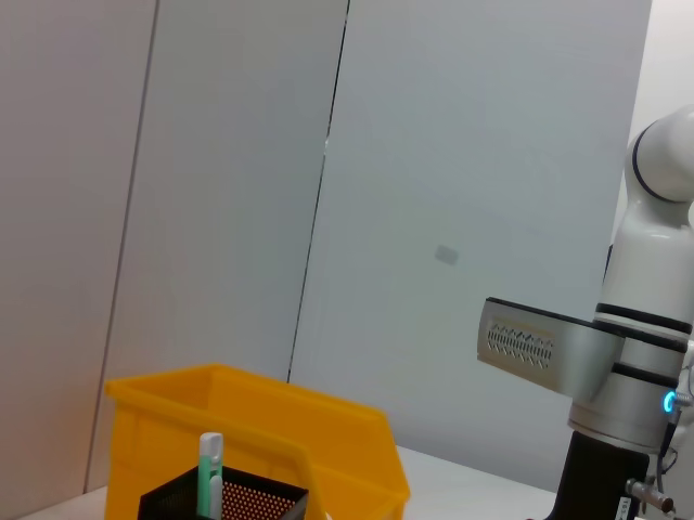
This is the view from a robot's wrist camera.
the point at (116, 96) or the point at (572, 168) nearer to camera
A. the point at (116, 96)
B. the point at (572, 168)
A.
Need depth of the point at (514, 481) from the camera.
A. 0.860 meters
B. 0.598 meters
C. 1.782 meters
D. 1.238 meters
A.
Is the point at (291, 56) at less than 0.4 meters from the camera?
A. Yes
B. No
B.
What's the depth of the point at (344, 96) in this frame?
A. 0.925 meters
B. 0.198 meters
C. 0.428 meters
A.
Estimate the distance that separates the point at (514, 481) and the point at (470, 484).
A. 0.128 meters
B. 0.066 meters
A.
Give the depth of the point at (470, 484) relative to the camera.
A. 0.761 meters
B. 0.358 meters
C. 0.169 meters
A.
